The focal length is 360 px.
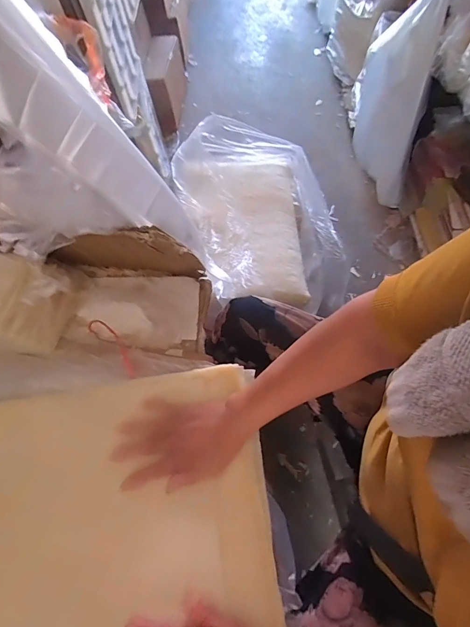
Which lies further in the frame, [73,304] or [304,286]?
[304,286]

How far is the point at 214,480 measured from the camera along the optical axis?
17.38 inches

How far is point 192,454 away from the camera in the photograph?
452mm

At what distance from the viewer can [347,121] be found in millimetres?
1426

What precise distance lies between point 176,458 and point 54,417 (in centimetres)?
17.2

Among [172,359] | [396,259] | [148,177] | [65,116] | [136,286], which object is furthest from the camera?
[396,259]

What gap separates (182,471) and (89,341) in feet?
0.780

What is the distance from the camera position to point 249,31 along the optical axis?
6.227 feet

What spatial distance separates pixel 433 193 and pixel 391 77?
1.118 ft

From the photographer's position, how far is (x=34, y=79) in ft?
1.153

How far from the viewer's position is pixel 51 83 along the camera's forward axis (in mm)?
361

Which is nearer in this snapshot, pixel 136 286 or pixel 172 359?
pixel 172 359

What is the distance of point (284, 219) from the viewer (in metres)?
0.978

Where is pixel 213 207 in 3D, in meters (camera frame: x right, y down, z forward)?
(-0.052, -0.285, 0.964)

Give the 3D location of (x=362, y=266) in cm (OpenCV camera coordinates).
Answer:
(42.0, -15.4, 113.6)

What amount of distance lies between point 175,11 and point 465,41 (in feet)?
4.735

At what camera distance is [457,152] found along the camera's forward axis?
97.8cm

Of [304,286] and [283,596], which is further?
[304,286]

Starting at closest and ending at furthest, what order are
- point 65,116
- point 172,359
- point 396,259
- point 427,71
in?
point 65,116
point 172,359
point 427,71
point 396,259

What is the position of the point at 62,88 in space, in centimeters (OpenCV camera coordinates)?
(-17.0, -22.5, 36.8)

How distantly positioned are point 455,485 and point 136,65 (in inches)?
55.81

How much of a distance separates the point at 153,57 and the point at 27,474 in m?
1.553

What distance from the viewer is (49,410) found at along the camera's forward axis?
489 mm
